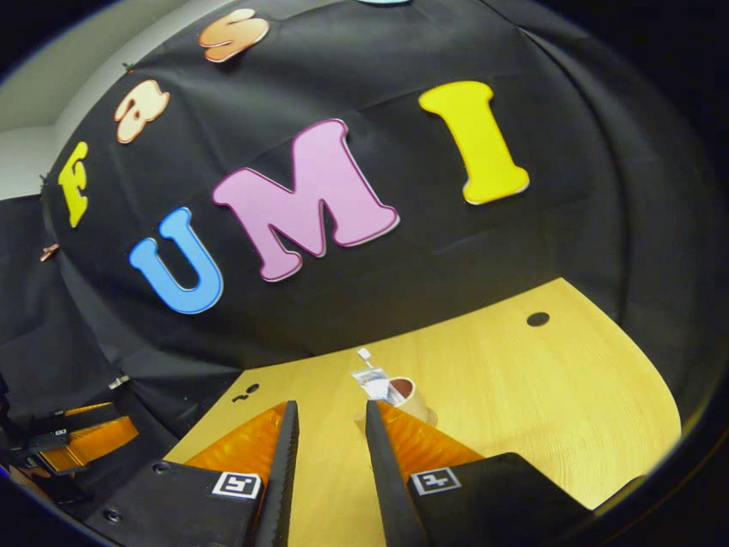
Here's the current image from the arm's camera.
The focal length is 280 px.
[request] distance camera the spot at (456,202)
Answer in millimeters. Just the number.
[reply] 565
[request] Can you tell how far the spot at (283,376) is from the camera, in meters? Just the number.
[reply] 0.755
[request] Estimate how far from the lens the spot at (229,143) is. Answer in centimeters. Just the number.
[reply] 52.0
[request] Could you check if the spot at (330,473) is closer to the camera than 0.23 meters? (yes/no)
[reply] No.
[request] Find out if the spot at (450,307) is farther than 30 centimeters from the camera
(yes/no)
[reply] Yes.
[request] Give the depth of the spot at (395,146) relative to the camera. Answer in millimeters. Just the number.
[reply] 522
